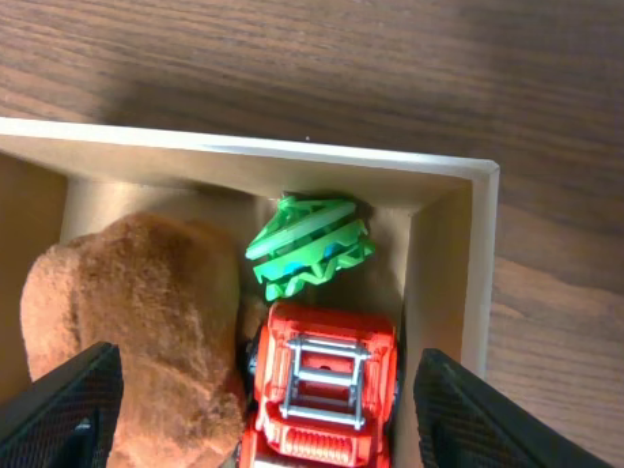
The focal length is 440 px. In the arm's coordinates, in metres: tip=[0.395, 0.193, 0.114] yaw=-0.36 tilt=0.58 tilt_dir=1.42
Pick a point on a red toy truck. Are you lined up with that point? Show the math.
Red toy truck: at (325, 350)
Spot straight below the gripper: (287, 344)
Error right in the image ≈ 0.013 m
Error up in the image ≈ -0.001 m
Image right, in the arm's axes = (cos(yaw), sin(yaw)) = (cos(-0.36), sin(-0.36)) = (0.936, -0.352)
Image up, in the arm's axes = (-sin(yaw), cos(yaw)) = (0.352, 0.936)
Move = error right × image right + error up × image up = 0.013 × (0.936, -0.352) + (-0.001) × (0.352, 0.936) = (0.012, -0.006) m
New position = tip + move = (0.395, 0.193) + (0.012, -0.006) = (0.407, 0.187) m
Length of the move = √(0.012² + (-0.006)²) = 0.013 m
Lined up (within 0.02 m)? 0.013 < 0.02, so yes
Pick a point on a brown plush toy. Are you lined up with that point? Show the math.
Brown plush toy: at (135, 286)
Spot straight below the gripper: (287, 344)
Error right in the image ≈ -0.048 m
Error up in the image ≈ 0.020 m
Image right, in the arm's axes = (cos(yaw), sin(yaw)) = (cos(-0.36), sin(-0.36)) = (0.936, -0.352)
Image up, in the arm's axes = (-sin(yaw), cos(yaw)) = (0.352, 0.936)
Move = error right × image right + error up × image up = -0.048 × (0.936, -0.352) + 0.020 × (0.352, 0.936) = (-0.038, 0.036) m
New position = tip + move = (0.395, 0.193) + (-0.038, 0.036) = (0.357, 0.229) m
Length of the move = √((-0.038)² + 0.036²) = 0.052 m
Lined up (within 0.02 m)? 0.052 ≥ 0.02, so no
